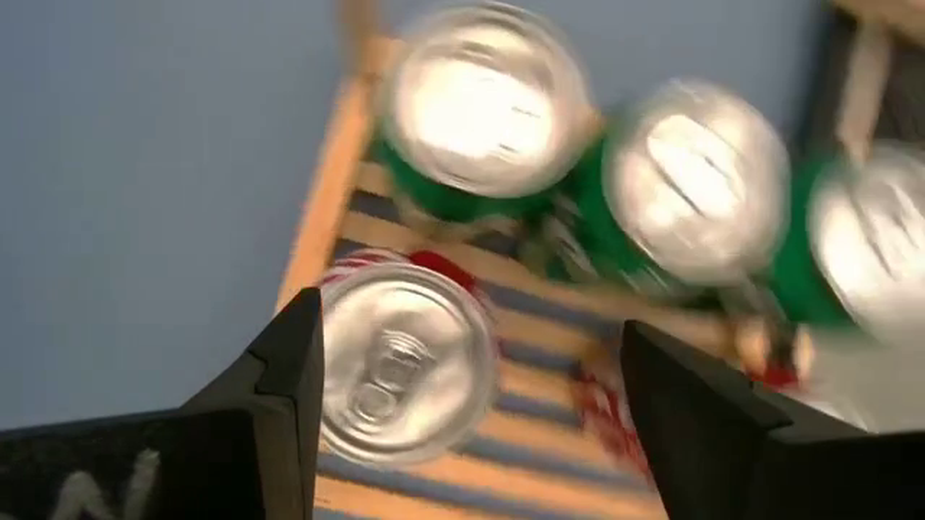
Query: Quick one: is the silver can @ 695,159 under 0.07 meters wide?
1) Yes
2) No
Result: 1
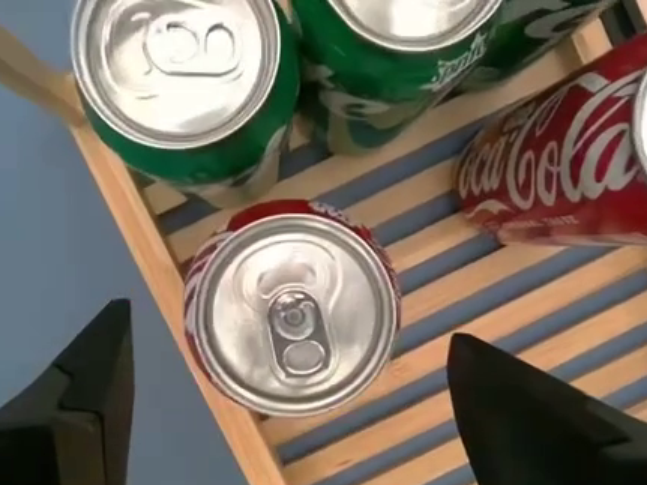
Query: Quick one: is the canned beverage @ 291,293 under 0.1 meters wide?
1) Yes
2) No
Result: 1
